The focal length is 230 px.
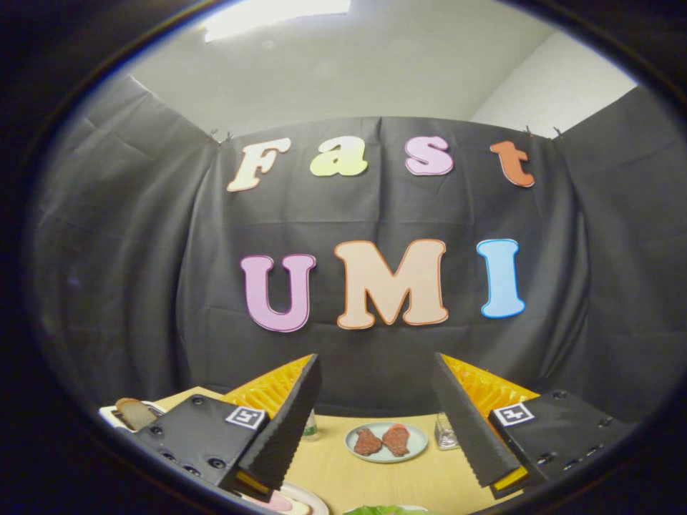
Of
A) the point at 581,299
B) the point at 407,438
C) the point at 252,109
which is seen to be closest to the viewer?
the point at 407,438

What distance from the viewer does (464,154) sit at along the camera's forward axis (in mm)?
787

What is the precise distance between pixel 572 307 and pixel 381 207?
33.74 inches

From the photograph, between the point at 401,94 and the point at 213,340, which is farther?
the point at 401,94

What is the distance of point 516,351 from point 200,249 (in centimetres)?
130.8

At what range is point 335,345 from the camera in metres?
0.708

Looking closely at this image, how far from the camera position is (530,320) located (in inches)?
23.16

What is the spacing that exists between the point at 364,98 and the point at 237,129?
0.983 metres

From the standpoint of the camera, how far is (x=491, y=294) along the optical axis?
64.6 centimetres

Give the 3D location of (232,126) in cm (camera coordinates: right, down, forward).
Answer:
(-84.2, -105.3, 127.6)

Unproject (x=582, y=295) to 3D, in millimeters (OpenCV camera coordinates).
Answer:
(887, 158, 524)

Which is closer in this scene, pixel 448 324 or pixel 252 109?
pixel 448 324

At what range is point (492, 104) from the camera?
1.139m

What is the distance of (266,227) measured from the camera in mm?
855

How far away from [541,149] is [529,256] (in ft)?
2.239

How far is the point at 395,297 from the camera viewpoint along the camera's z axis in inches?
27.61

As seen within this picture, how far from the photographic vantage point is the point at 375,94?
1365 mm

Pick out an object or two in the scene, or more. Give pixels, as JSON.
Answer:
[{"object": "pale toaster", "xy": [110, 416]}]
